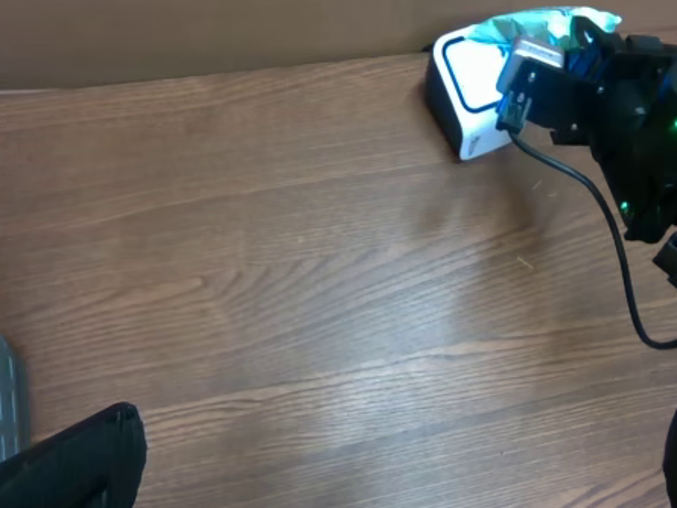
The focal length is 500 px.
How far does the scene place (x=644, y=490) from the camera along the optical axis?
456 millimetres

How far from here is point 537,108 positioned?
0.374 meters

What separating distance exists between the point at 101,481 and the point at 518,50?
37.3 cm

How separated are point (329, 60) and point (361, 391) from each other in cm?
40.9

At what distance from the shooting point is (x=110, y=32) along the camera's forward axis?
0.564 m

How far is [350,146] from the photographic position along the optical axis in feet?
1.931

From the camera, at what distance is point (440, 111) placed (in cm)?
57.7

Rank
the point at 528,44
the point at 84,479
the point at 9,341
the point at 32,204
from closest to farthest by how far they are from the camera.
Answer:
the point at 84,479
the point at 528,44
the point at 9,341
the point at 32,204

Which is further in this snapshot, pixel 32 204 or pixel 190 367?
pixel 32 204

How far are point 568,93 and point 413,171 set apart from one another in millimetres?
235

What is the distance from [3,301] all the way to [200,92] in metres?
0.304

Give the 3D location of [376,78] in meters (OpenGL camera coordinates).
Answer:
(0.049, 0.221, -0.622)

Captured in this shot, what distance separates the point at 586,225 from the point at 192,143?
0.469m

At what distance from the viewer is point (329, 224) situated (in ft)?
1.821

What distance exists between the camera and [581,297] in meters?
0.524

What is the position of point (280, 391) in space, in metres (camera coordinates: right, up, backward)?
(-0.055, -0.135, -0.495)

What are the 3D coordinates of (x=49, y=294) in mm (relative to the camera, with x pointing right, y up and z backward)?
(-287, -41, -530)

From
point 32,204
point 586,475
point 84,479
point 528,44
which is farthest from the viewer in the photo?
point 32,204

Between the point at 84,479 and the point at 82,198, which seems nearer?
the point at 84,479

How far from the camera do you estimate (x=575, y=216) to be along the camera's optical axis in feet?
1.829

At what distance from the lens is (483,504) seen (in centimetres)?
45.6

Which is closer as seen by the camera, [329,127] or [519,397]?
[519,397]

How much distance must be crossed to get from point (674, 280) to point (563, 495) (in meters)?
0.262
